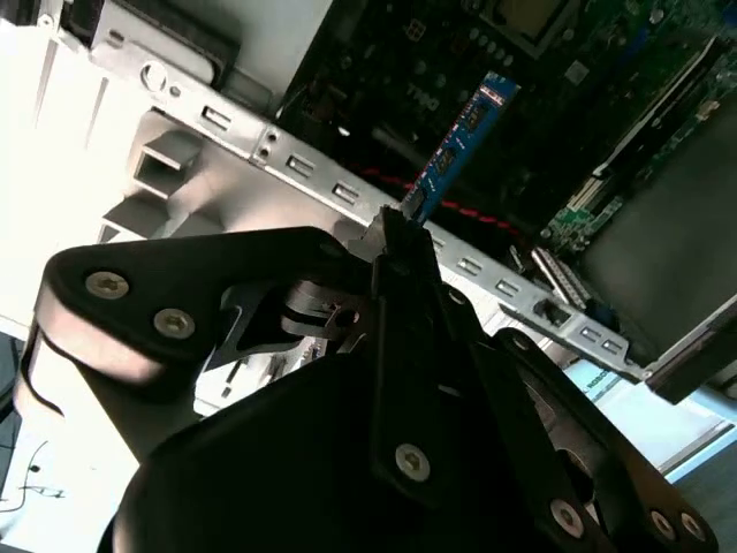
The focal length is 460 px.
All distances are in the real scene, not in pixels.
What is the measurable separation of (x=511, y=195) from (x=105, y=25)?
280mm

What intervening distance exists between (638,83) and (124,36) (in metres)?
0.277

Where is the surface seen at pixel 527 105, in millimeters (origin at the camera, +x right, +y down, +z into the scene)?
(115, -119, 323)

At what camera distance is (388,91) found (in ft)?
1.050

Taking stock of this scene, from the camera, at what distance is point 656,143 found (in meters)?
0.328

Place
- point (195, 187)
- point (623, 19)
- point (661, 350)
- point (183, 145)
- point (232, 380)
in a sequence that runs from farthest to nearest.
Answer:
1. point (232, 380)
2. point (195, 187)
3. point (183, 145)
4. point (623, 19)
5. point (661, 350)

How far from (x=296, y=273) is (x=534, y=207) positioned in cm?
24.8

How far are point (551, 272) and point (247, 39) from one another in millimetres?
244

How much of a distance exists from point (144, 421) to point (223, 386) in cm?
43.9

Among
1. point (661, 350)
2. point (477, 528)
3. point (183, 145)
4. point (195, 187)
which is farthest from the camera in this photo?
point (195, 187)

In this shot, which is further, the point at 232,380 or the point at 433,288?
the point at 232,380

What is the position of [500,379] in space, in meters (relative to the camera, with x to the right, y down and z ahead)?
(0.027, 0.022, 0.094)

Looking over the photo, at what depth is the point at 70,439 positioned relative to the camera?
0.080 meters

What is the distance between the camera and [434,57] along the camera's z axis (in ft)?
1.009

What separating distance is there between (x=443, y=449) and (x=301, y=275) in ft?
0.167

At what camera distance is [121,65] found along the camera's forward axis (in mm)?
172

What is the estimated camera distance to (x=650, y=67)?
270 millimetres

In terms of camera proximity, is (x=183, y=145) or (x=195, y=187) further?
(x=195, y=187)

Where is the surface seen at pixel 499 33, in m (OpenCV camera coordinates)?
(0.087, -0.158, 0.299)

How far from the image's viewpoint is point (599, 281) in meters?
0.349

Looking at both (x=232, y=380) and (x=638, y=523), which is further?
(x=232, y=380)

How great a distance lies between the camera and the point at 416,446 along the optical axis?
2.74 inches

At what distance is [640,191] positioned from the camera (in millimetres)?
351
